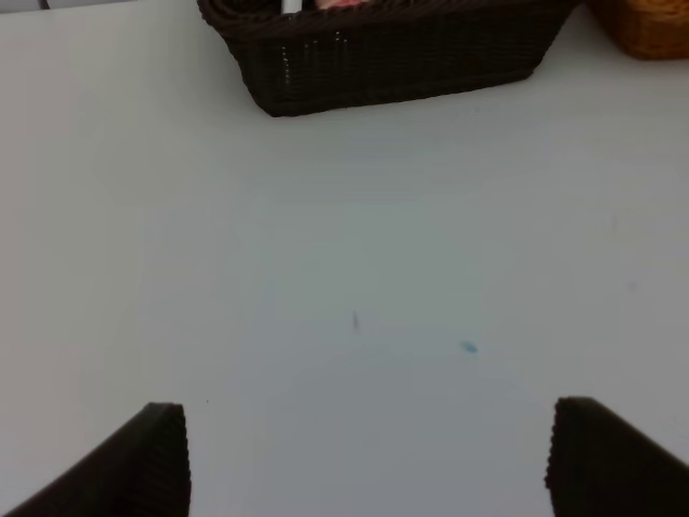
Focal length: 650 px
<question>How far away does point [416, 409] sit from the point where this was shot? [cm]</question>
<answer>38.8 cm.</answer>
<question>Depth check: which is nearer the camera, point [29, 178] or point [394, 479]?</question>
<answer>Point [394, 479].</answer>
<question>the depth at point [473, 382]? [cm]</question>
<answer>40.0 cm.</answer>
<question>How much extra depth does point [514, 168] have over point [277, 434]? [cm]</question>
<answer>13.6 cm.</answer>
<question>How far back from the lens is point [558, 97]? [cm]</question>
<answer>56.7 cm.</answer>
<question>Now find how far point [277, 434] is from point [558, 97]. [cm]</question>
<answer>37.8 cm.</answer>
